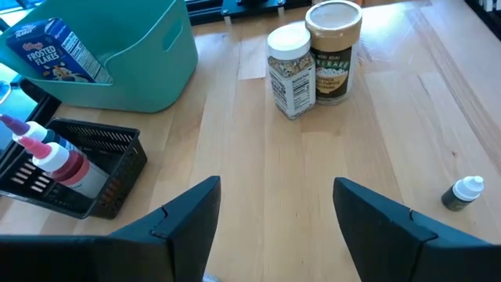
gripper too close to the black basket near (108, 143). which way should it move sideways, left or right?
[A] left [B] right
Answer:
[B] right
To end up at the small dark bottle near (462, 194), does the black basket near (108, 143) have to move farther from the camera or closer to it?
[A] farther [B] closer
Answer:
[B] closer
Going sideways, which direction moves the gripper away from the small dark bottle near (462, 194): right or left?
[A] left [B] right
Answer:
[A] left
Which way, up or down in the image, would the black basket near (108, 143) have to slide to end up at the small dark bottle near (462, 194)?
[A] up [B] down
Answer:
[B] down
